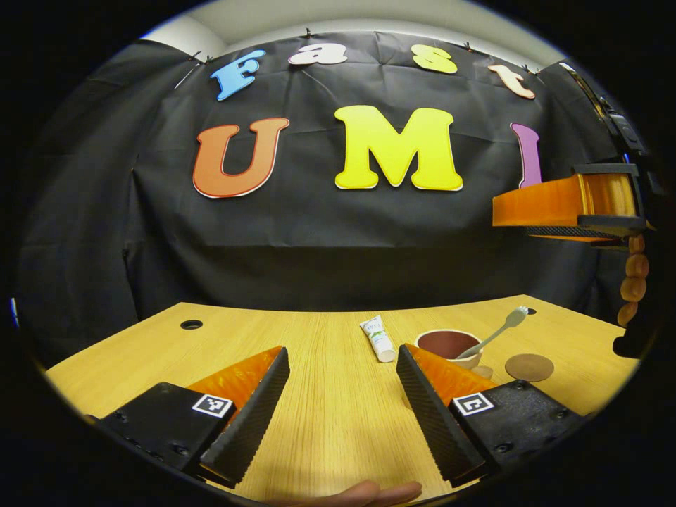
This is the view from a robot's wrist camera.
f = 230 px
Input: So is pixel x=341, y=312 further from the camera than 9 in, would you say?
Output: Yes
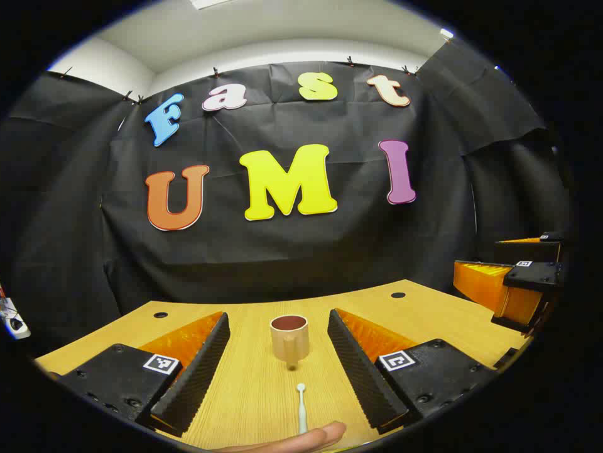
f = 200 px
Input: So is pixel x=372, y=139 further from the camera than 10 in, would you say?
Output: Yes
